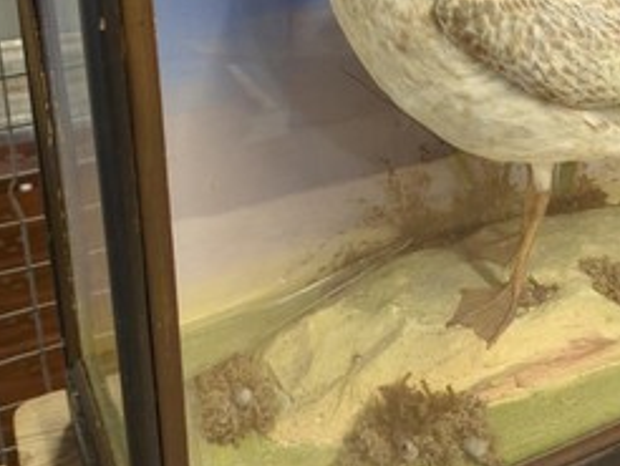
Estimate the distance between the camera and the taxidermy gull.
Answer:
94.3cm
